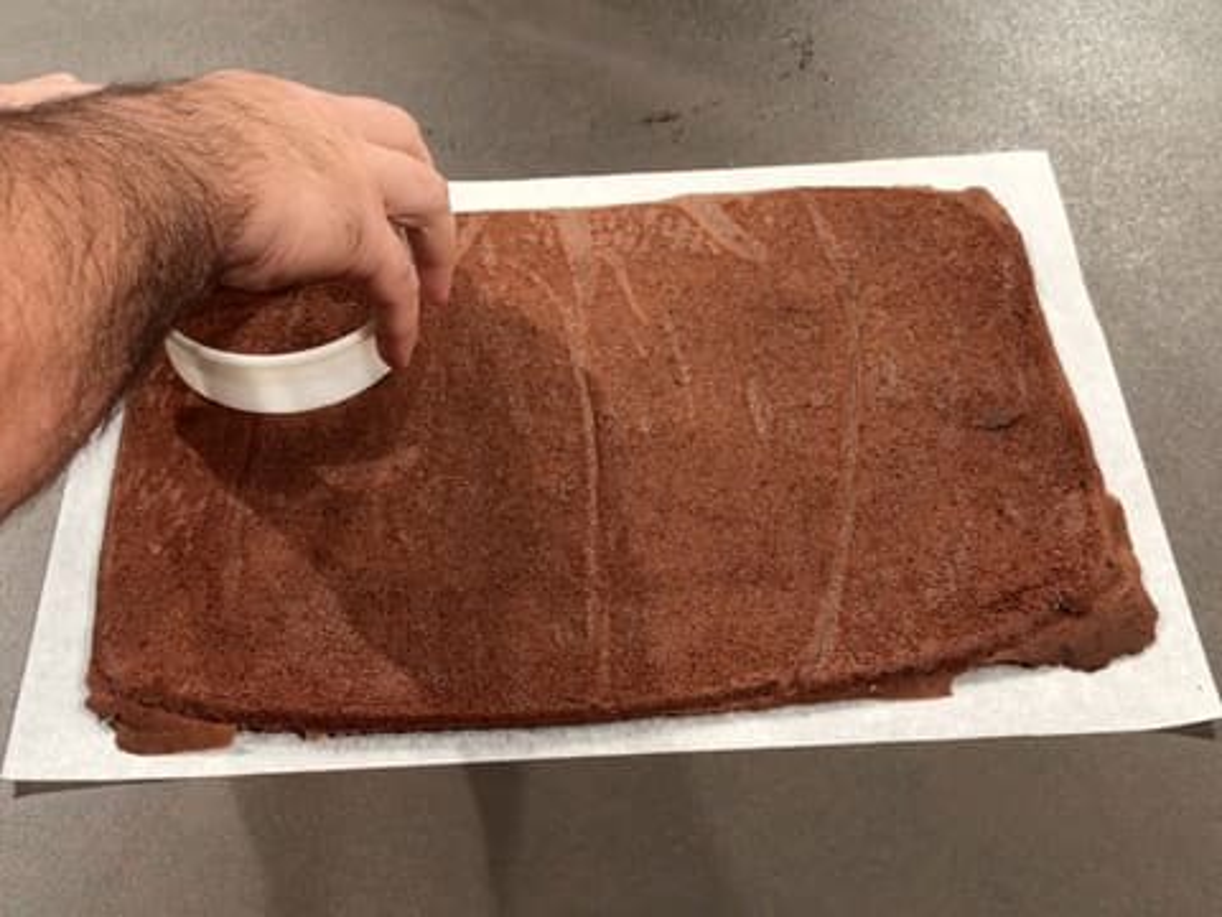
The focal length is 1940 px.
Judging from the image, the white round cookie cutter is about 0.086 meters long.
